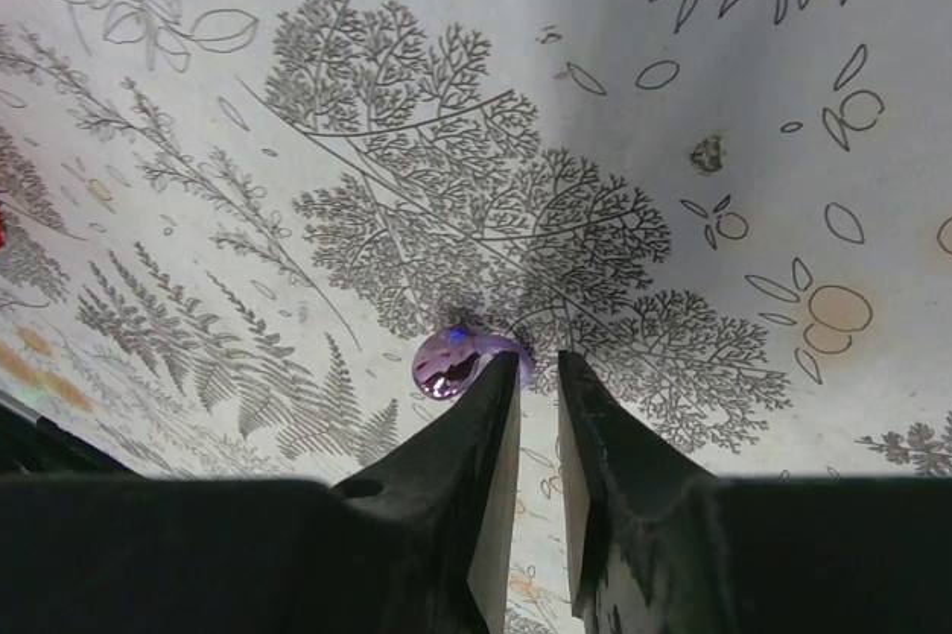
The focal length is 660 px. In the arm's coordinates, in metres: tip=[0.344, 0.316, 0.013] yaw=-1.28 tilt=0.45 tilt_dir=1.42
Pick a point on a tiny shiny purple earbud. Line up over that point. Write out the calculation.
Tiny shiny purple earbud: pixel (456, 351)
Where the gripper would land: (550, 343)
Gap right in the image ≈ -0.020 m
Gap up in the image ≈ -0.002 m
Image right, in the arm's axes = (cos(yaw), sin(yaw)) = (cos(-1.28), sin(-1.28)) = (0.287, -0.958)
Image up, in the arm's axes = (-sin(yaw), cos(yaw)) = (0.958, 0.287)
Move = gap right × image right + gap up × image up = -0.020 × (0.287, -0.958) + (-0.002) × (0.958, 0.287) = (-0.008, 0.019) m
New position = tip + move = (0.344, 0.316) + (-0.008, 0.019) = (0.336, 0.335) m
Length of the move = √((-0.008)² + 0.019²) = 0.021 m
Lined up to begin with (within 0.02 m)? 0.021 ≥ 0.02, so no
